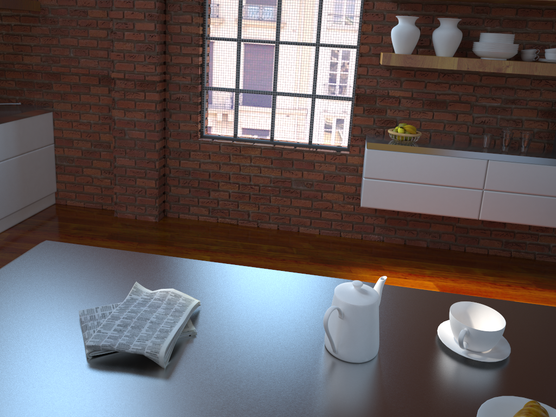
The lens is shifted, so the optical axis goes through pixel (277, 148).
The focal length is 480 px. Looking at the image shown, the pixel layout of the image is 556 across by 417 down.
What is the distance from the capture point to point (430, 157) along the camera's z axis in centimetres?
327

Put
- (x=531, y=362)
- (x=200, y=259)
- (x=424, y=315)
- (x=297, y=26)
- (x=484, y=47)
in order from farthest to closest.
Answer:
(x=297, y=26), (x=200, y=259), (x=484, y=47), (x=424, y=315), (x=531, y=362)

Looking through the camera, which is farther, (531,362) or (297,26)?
(297,26)

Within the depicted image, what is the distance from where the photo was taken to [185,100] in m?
3.82

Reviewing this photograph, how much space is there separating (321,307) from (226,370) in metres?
0.32

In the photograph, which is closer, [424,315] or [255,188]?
[424,315]

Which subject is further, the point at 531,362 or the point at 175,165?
the point at 175,165

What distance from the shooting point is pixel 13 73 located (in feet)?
13.2

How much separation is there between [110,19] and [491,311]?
11.6 feet

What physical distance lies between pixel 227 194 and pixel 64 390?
10.1ft

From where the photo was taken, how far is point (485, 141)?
3.32m

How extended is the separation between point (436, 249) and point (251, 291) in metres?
2.84

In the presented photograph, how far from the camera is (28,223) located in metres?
3.77

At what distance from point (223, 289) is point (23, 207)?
124 inches

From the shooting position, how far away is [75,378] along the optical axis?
2.96ft

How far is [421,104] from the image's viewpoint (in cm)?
353

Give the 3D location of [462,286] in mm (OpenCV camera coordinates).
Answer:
(1227, 920, 3172)

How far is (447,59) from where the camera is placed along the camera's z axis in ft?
10.2

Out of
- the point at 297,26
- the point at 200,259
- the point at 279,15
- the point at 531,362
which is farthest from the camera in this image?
the point at 297,26

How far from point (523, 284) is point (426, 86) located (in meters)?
1.52

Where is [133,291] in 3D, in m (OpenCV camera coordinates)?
(-0.34, 0.34, 1.14)

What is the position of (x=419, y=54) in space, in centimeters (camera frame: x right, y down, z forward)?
(102, -68, 346)

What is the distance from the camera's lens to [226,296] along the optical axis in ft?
3.97
